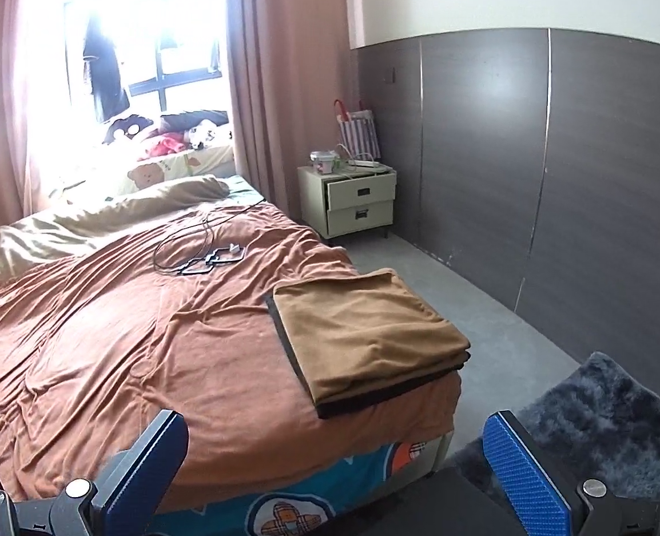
point (178, 288) or point (358, 338) farther away: point (178, 288)
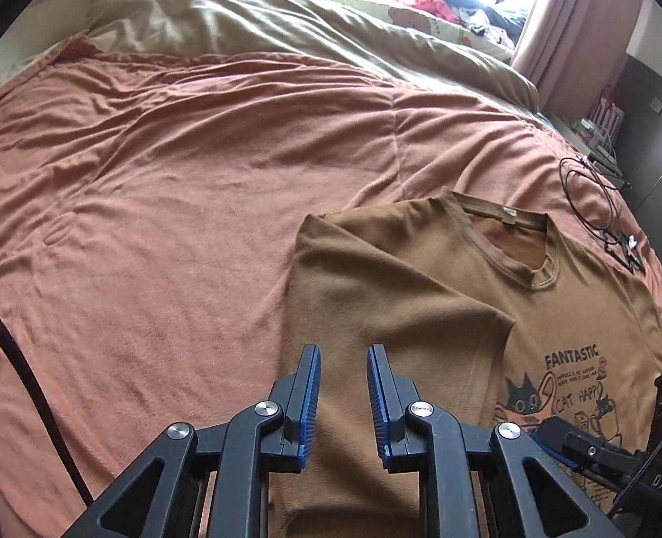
the orange blanket seen at (173, 195) or the brown T-shirt seen at (433, 290) farther away: the orange blanket
